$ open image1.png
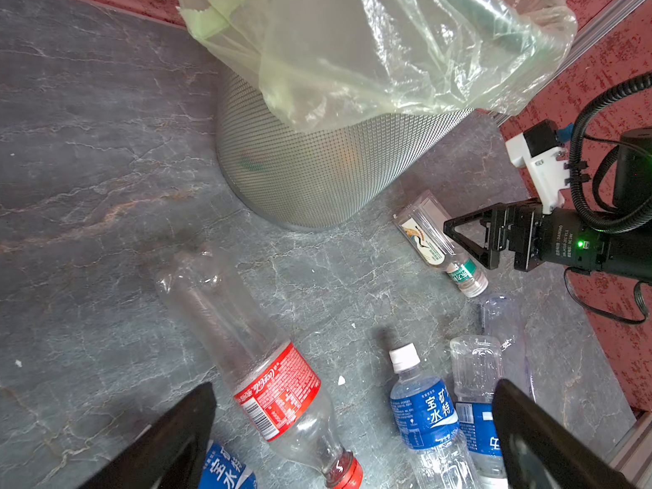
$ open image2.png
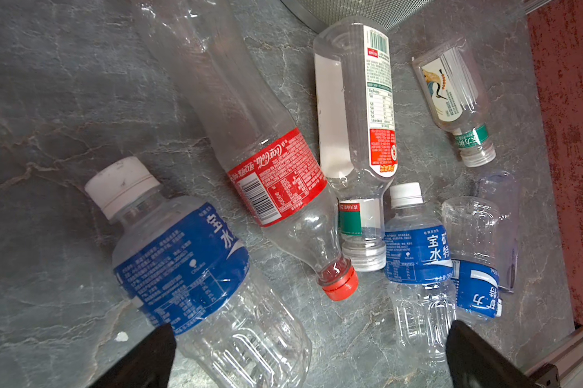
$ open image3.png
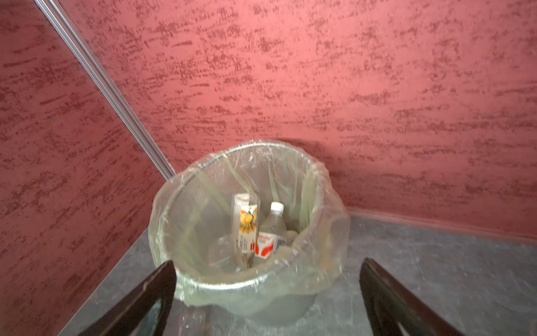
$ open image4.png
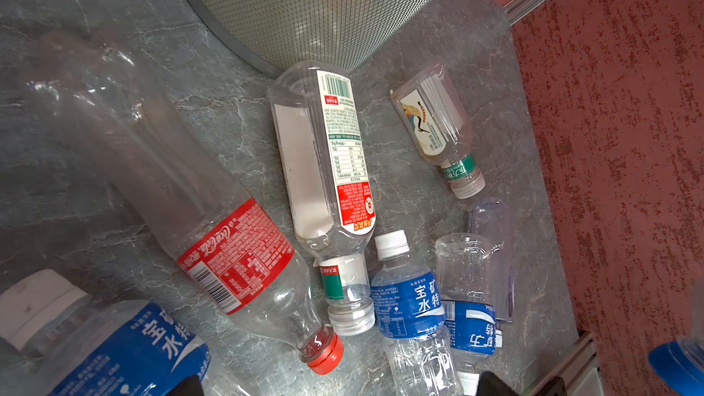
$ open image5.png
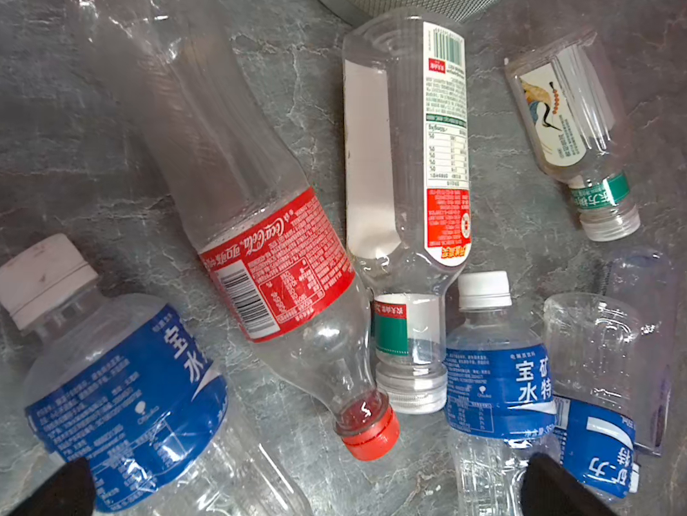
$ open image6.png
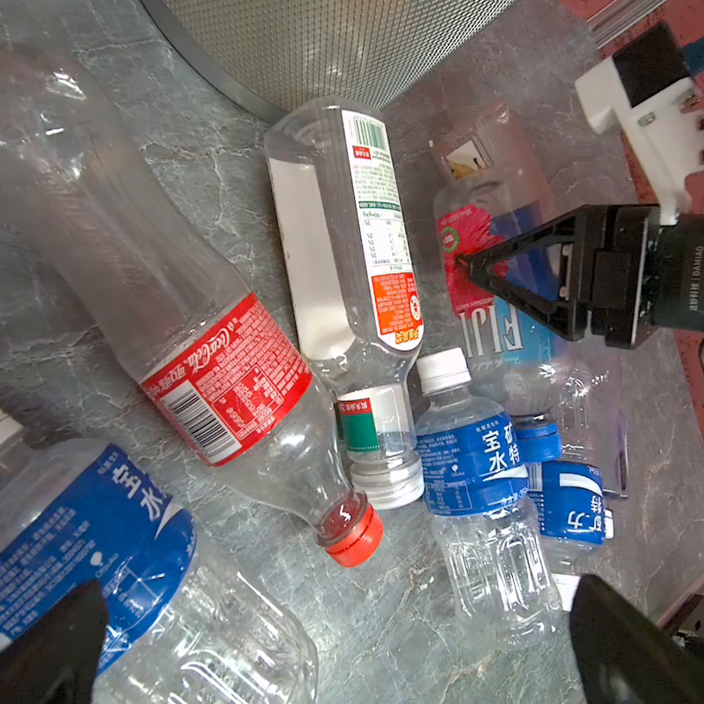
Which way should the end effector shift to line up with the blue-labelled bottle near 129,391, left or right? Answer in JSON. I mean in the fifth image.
{"value": "left"}

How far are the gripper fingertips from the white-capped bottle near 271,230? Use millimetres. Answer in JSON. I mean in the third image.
{"value_mm": 355}

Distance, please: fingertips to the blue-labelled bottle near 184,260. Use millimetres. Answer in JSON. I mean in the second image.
{"value_mm": 80}

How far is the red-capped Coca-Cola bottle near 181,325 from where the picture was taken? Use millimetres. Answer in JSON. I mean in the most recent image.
{"value_mm": 185}

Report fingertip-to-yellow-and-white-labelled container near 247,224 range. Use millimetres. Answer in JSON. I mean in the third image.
{"value_mm": 330}

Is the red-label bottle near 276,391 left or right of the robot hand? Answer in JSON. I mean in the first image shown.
{"value": "left"}

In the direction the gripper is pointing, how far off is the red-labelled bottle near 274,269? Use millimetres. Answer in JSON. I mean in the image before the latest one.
{"value_mm": 98}

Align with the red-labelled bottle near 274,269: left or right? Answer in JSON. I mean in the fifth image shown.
{"value": "left"}

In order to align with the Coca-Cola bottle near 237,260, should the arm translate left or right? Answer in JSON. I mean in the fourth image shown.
{"value": "left"}

